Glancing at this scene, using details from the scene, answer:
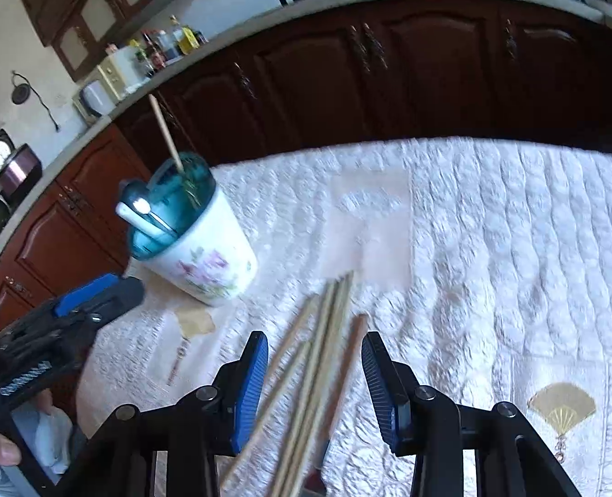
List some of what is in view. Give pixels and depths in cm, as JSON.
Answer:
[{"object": "spoon", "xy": [139, 210], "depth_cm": 27.4}, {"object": "pale quilted cloth", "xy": [512, 242], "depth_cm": 22.2}, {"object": "white floral cup", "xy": [207, 259], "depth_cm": 25.9}, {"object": "small brown stain", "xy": [194, 323], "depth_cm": 30.4}, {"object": "wooden-handled fork", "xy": [307, 496], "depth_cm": 15.1}]

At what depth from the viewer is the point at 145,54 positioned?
3.233 feet

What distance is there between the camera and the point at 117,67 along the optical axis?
0.971 meters

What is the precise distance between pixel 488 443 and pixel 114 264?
1421 millimetres

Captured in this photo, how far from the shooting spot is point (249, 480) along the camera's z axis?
0.170 metres

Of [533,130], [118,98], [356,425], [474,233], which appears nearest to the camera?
[356,425]

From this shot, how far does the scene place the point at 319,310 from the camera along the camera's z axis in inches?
10.27

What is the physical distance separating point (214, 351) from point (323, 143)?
84.7 centimetres

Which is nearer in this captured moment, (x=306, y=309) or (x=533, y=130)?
(x=306, y=309)

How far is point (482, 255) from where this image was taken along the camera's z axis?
0.230 metres

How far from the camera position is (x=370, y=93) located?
750 millimetres

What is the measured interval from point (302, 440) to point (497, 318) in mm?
190

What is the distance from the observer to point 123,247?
1151 mm

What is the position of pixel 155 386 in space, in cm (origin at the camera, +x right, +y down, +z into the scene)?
(-17.6, 15.6, 26.3)

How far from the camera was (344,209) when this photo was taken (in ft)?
1.040

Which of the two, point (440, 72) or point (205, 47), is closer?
point (440, 72)

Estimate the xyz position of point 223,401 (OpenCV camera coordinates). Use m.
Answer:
(-0.024, 0.043, 0.070)

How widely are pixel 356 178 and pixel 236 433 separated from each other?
297 mm
